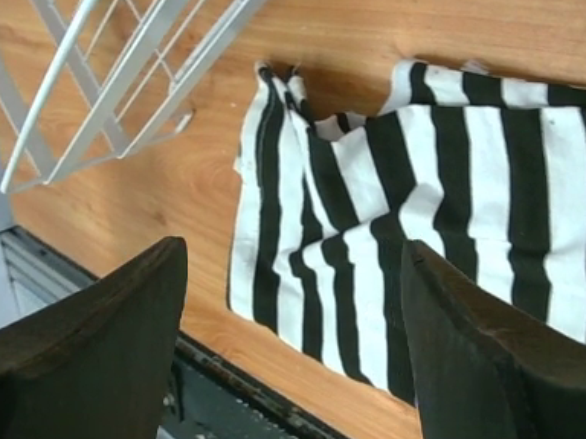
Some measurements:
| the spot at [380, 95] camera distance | 12.5 in |
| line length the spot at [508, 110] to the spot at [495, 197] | 1.7 in |
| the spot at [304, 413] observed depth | 19.6 in |
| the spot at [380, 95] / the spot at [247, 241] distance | 6.2 in |
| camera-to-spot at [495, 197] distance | 10.9 in |
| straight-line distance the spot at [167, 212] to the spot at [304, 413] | 8.0 in |
